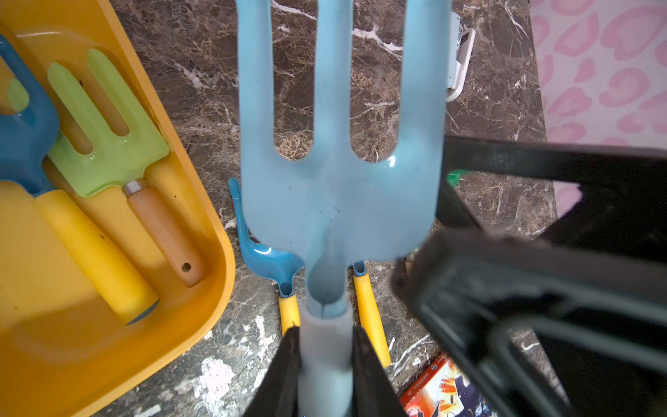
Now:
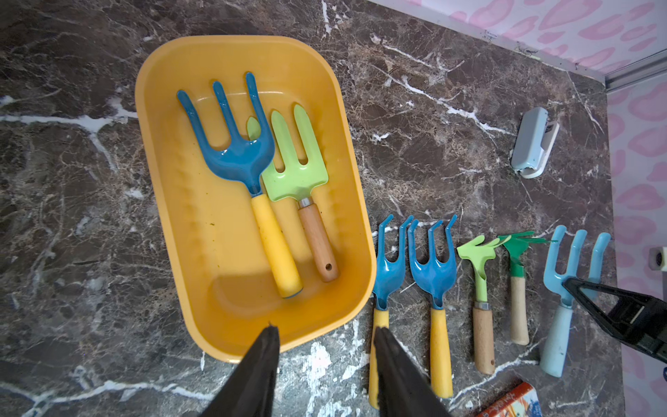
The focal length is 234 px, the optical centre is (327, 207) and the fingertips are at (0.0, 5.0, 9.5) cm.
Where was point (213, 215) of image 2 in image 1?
out of view
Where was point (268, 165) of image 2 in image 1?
[54, 148]
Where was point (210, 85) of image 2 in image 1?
out of view
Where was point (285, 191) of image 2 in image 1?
[104, 179]
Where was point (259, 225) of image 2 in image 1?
[59, 235]
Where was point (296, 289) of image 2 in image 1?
[142, 307]
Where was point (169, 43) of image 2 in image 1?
out of view
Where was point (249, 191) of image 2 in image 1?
[27, 191]
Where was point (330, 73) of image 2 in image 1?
out of view
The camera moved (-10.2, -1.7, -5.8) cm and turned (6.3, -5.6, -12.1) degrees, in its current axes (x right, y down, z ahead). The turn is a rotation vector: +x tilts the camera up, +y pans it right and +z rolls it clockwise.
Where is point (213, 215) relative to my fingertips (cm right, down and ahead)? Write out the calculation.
Same point in image 1: out of view, so can't triangulate
Depth ≈ 23.6 cm
Right of the camera = (x - centre x) * depth / focal length = (213 - 327) * 23.6 / 234 = -11.5 cm
Down from the camera = (y - centre y) * depth / focal length = (215 - 207) * 23.6 / 234 = 0.8 cm
Offset = (right, down, depth) - fingertips = (-11.5, 0.8, 23.6) - (0.0, 5.0, 9.5) = (-11.5, -4.2, 14.1) cm
If I closed now, would that point be between the fingertips? no
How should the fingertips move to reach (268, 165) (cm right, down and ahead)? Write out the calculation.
Same point in image 1: (54, 148)
Lens distortion: small
Corrected for the turn = (54, 148) rotated by (-6.3, 5.6, 12.1) degrees = (123, 132)
Disparity in x = 123 - 268 = -145 px
Pixels from centre = 123 - 327 = -204 px
Depth = (focal length * move right - pixels from centre * move ahead) / disparity = (234 * (-10.2) - (-204) * (-5.8)) / (-145) = (-2386.8 - 1183.2) / (-145) = -3570 / (-145) = 24.6 cm
Right of the camera ≈ -6.2 cm
Down from the camera ≈ -4.1 cm
Offset = (right, down, depth) - fingertips = (-6.2, -4.1, 24.6) - (0.0, 5.0, 9.5) = (-6.2, -9.1, 15.1) cm
If I closed now, would that point be between the fingertips? no
